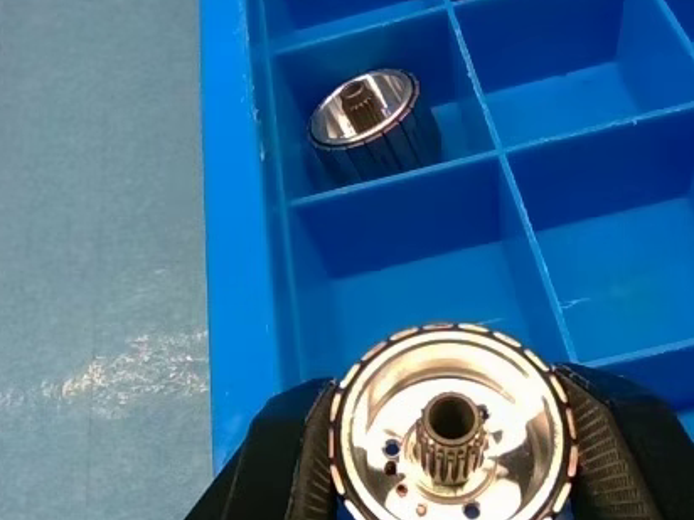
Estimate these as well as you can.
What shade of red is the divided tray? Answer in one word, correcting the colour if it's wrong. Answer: Blue
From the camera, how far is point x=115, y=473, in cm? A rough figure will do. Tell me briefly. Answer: The distance from the camera to point x=115, y=473 is 17 cm.
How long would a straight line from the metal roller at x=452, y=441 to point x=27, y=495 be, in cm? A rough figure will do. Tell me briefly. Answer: The 3D distance between the metal roller at x=452, y=441 and point x=27, y=495 comes to 14 cm.
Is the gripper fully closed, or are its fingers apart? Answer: Its fingers are apart, closed around a round metal part.
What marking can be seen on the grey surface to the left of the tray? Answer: There is a pale, shiny, scuffed streak on it.
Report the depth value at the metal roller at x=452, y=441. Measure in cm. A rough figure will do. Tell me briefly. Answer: Relative to the camera, the metal roller at x=452, y=441 sits at a depth of 9 cm.
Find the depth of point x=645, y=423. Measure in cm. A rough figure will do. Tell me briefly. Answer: From where the picture was taken, point x=645, y=423 is about 8 cm away.
